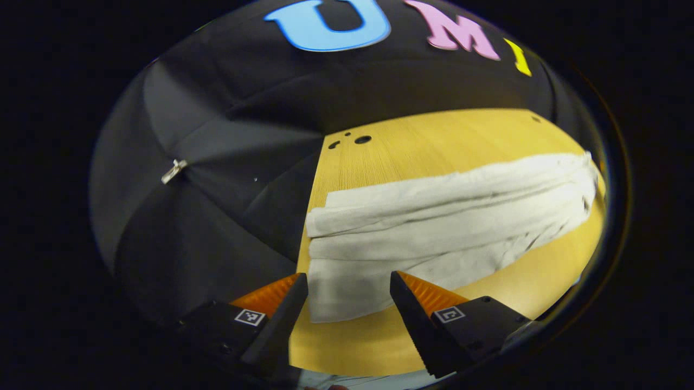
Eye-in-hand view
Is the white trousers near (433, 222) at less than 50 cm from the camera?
yes
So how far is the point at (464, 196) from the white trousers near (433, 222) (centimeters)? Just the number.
7.3
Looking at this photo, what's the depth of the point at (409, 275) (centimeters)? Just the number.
12.6
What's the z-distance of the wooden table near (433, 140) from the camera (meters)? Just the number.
0.408
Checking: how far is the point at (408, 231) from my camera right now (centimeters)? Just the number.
22.9
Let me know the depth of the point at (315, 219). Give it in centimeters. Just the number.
29.2
